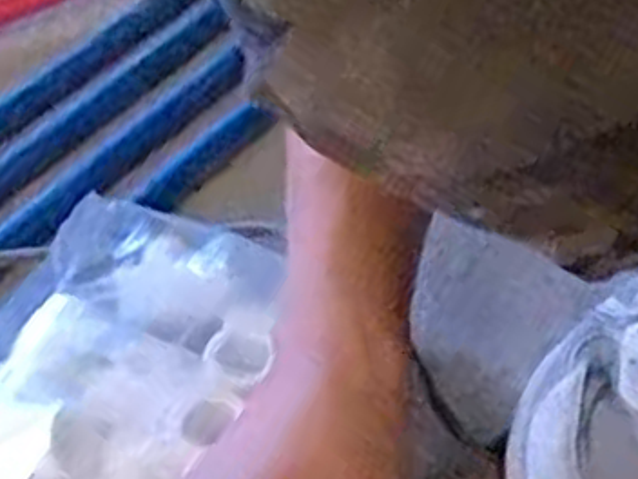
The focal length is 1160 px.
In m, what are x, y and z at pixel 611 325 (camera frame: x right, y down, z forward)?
(0.136, 0.040, 0.548)

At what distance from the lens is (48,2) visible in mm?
778

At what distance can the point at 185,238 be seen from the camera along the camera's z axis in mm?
590

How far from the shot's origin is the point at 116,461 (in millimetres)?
500

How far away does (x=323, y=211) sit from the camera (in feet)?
1.45

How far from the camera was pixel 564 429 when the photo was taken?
51.4 cm

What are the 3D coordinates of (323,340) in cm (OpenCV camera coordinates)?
(0.2, 3.7, 42.9)

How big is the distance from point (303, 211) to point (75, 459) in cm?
15.2

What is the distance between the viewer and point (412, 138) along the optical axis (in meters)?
0.23

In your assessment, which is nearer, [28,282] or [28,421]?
[28,421]

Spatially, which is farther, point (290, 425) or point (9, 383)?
point (9, 383)

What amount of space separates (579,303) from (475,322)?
0.05 m

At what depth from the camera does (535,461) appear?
0.51m

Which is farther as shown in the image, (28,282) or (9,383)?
(28,282)

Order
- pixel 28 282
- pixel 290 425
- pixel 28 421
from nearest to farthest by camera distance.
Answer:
1. pixel 290 425
2. pixel 28 421
3. pixel 28 282

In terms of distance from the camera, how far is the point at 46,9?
2.531 feet

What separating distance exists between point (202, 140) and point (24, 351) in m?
0.19

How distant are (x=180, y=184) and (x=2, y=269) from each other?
4.51 inches

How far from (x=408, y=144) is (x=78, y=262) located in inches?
15.04

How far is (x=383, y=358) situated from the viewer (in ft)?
1.40

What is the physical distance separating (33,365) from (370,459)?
7.35 inches

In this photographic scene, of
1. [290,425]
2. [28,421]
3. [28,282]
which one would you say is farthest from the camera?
[28,282]

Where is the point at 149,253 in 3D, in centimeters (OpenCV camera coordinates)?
(-8.7, 0.7, 59.2)
